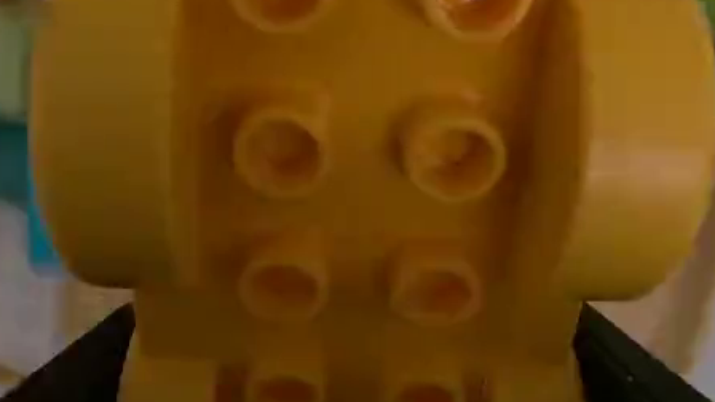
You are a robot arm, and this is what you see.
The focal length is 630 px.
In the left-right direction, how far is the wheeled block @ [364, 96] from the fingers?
right 0.1 centimeters
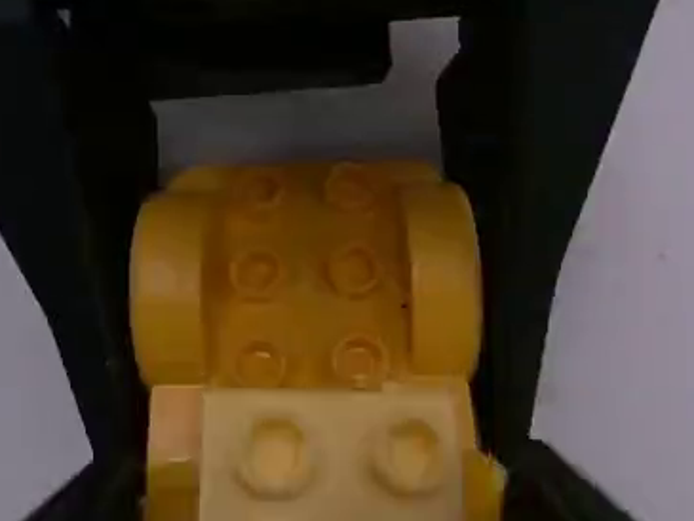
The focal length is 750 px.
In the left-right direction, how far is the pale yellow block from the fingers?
right 0.2 centimeters
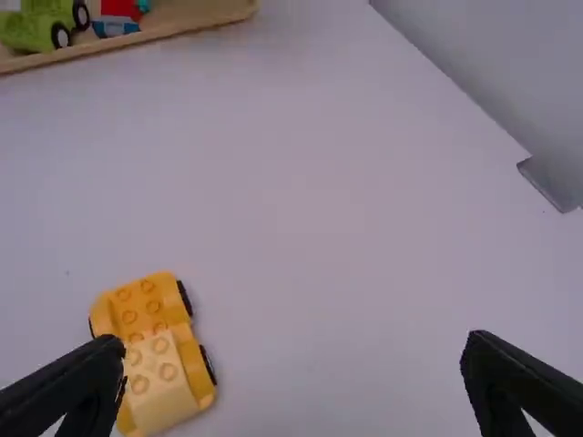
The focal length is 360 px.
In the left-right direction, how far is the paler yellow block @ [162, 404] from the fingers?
left 7.3 centimeters
